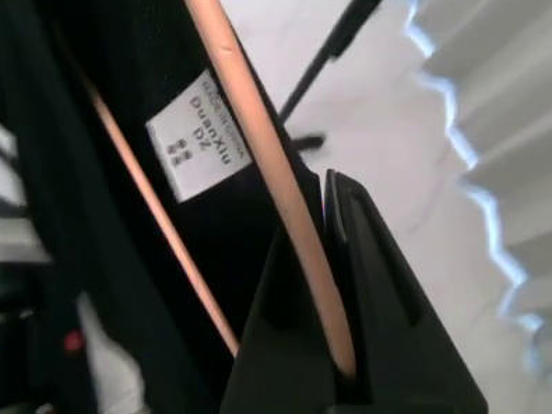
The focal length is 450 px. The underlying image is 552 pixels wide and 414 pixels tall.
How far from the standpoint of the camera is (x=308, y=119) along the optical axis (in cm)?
132.6

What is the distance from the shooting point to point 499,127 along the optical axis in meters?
1.26

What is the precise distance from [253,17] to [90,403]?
1.13 meters

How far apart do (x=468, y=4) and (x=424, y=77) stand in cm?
26.3

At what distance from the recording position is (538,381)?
4.151 feet

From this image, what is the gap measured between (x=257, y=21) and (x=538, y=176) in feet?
3.03

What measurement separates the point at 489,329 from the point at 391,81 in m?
0.82

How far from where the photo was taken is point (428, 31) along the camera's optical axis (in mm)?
1485

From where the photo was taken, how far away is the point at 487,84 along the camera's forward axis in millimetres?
1278

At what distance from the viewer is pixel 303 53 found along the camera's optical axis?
54.86 inches

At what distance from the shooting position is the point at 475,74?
1.31 metres

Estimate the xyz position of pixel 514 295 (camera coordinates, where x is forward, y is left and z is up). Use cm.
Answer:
(130.8, -70.1, -26.0)

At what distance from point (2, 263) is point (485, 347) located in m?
1.21

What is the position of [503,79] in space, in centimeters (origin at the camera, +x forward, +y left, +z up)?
(121.7, -62.6, 35.3)

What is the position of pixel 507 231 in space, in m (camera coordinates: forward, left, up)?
(1.319, -0.686, -0.072)

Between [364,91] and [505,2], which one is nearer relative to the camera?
[505,2]

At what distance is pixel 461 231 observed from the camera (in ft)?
4.46

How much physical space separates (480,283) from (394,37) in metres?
0.85

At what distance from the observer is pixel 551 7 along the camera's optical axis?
1.06m
